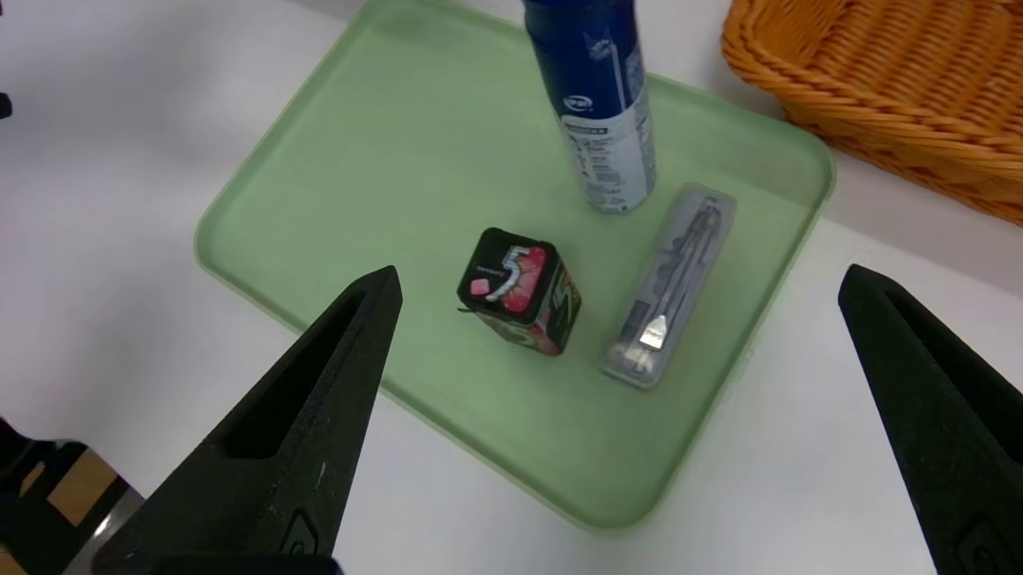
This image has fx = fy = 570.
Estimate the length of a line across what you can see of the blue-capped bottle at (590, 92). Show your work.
True size ≈ 4.4 cm
Endpoints: (553, 105), (645, 75)
Size in the image = √((645 − 553)² + (105 − 75)²) = 97 px
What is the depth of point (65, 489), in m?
0.388
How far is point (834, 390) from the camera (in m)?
0.309
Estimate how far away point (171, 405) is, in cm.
38.7
